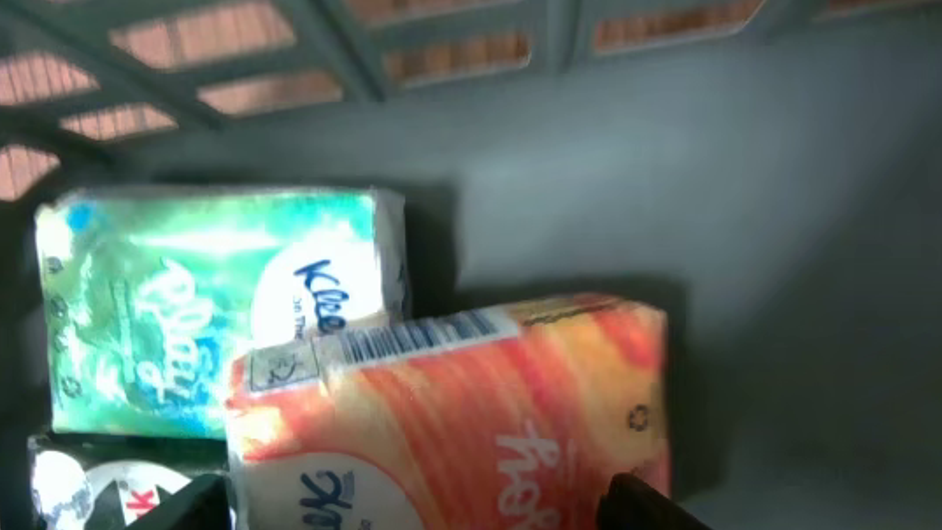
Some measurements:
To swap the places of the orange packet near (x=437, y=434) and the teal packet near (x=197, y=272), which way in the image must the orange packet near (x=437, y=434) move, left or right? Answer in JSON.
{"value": "left"}
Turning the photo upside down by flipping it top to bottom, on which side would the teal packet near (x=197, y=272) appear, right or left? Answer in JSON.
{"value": "left"}
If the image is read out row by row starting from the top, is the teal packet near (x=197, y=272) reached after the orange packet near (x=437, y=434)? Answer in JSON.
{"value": "no"}
